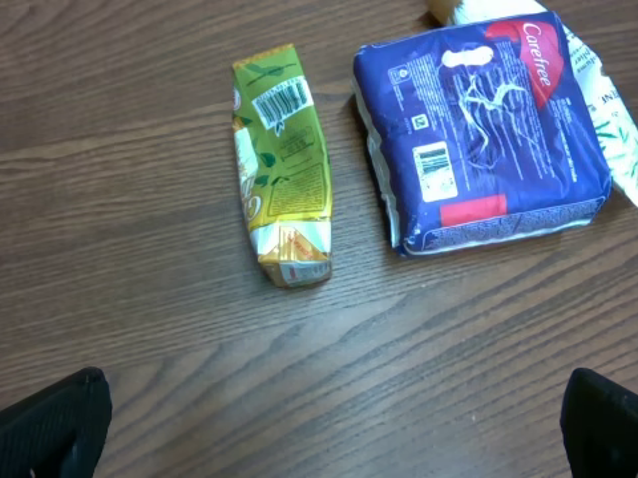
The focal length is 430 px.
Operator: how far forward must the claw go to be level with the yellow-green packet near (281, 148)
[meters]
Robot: 0.177 m along the approach axis.
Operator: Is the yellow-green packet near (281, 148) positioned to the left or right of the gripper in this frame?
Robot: Looks like left.
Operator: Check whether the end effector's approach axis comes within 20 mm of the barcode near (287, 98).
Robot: No
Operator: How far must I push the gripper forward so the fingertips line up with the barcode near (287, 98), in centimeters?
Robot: Something like 18.3 cm.
